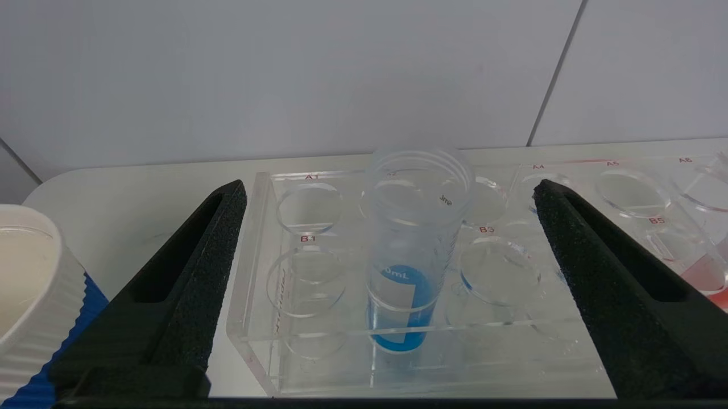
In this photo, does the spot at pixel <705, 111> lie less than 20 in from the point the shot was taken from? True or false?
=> True.
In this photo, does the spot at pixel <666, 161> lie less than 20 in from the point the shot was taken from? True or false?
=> True.
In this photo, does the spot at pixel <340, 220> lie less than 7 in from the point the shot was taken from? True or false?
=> False.
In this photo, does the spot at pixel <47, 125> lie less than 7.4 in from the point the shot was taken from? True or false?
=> False.
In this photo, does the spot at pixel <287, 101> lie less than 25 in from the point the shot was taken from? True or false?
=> True.
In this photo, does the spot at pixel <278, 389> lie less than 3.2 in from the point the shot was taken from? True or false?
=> False.
